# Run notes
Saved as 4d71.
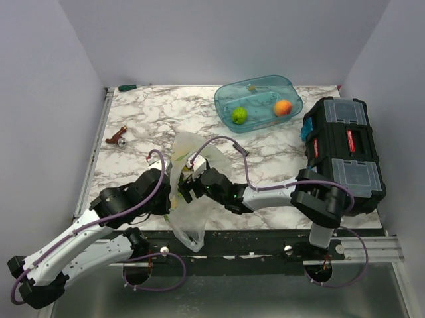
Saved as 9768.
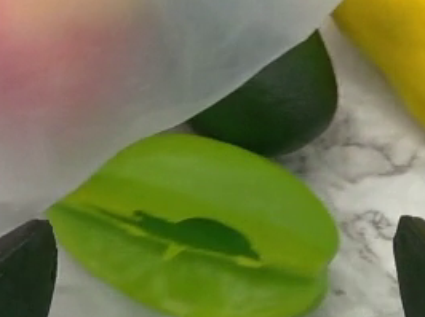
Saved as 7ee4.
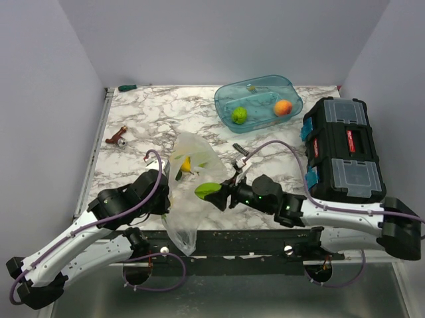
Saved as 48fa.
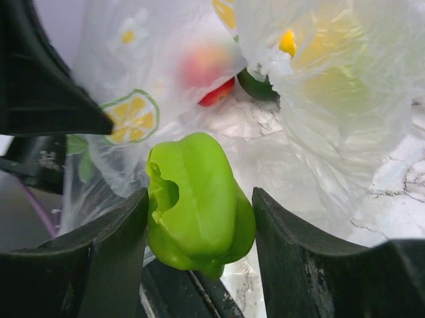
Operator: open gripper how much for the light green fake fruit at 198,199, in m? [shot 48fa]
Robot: 0.051 m
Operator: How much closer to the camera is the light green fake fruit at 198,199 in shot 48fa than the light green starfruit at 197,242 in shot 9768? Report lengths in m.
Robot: 0.066 m
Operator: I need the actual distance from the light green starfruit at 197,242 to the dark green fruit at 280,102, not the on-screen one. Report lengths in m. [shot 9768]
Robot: 0.050 m
